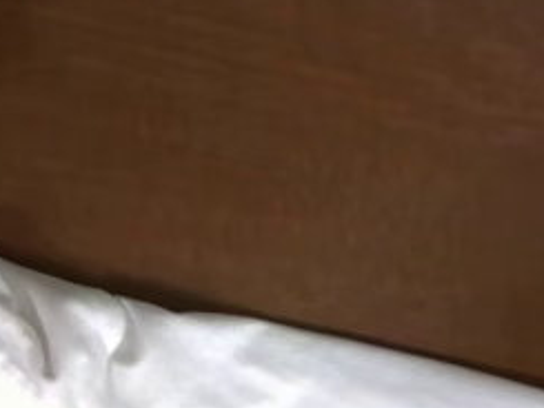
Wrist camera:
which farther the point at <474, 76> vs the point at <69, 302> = The point at <474, 76>.
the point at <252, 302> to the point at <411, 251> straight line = 84 millimeters.
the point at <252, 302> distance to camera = 345 millimeters.
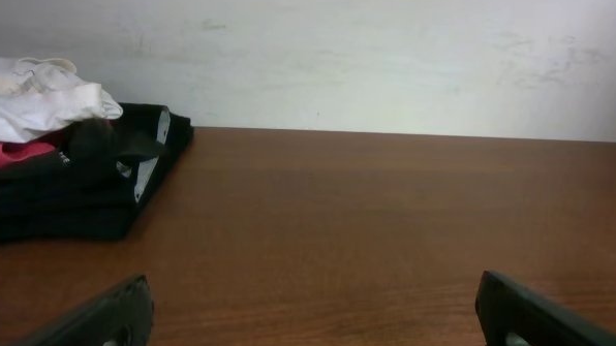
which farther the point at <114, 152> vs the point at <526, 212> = The point at <526, 212>.
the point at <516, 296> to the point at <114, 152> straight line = 375 millimeters.
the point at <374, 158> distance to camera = 562 millimeters.
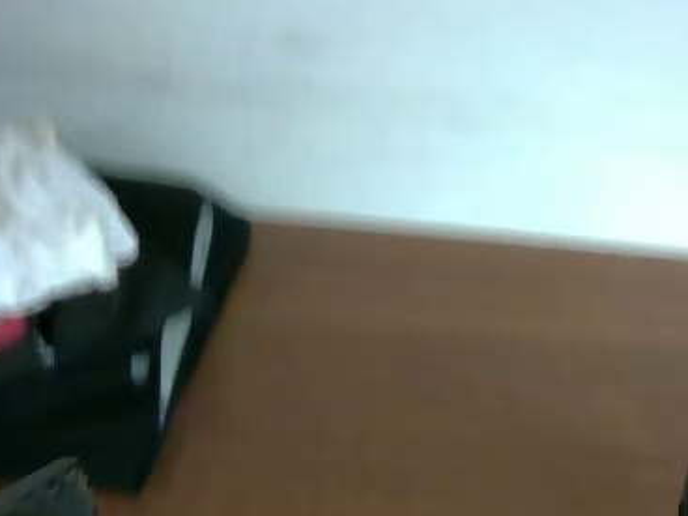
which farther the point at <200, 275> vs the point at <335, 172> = The point at <335, 172>.
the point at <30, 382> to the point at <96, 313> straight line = 51 millimeters.
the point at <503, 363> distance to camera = 476 millimeters.
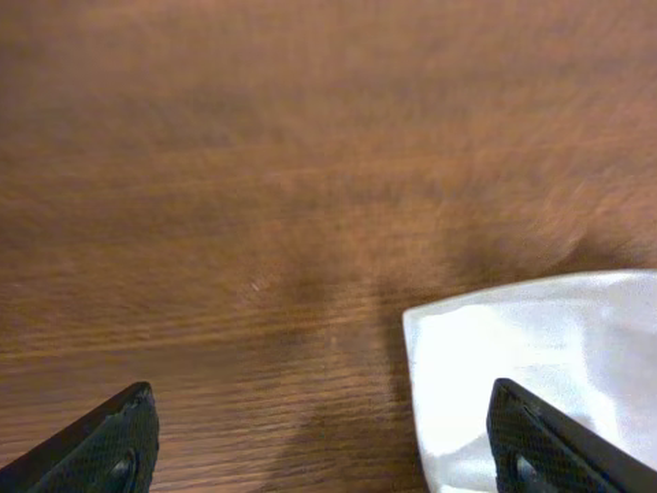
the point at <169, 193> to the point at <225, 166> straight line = 22 millimeters.
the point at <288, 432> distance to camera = 142 millimeters.
